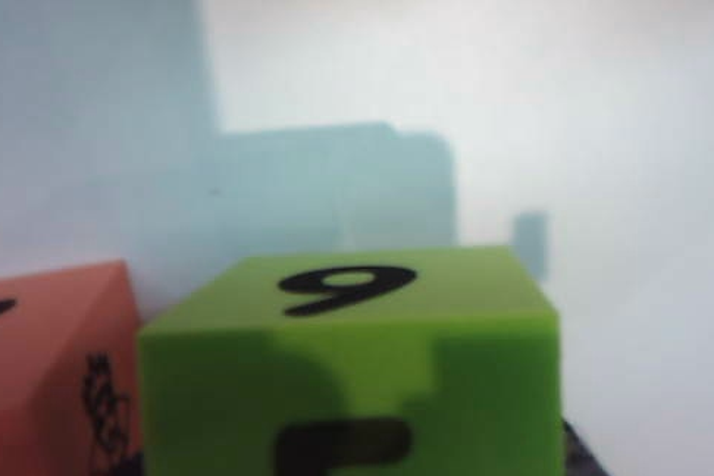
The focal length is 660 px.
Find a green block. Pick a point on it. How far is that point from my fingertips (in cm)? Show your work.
Where the fingertips would meet: pixel (373, 432), depth ~ 9.5 cm
Green block: pixel (316, 384), depth ~ 8.0 cm
Ahead = object depth - fingertip depth = 8.0 - 9.5 = -1.5 cm
Right of the fingertips ~ -0.5 cm
Down from the fingertips ~ -1.2 cm
Straight-line distance = sqrt(ahead**2 + right**2 + down**2) = sqrt((-1.5)**2 + (-0.5)**2 + (-1.2)**2) = 2.0 cm
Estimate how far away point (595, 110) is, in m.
0.154
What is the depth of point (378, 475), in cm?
8.0
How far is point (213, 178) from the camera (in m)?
0.143
